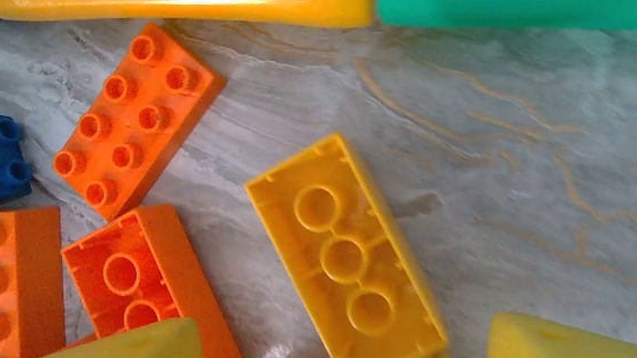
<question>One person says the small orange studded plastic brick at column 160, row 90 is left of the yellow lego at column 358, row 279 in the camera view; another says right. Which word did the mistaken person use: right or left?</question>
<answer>Right.</answer>
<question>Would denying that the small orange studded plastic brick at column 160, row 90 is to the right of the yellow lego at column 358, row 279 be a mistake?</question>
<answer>No.</answer>
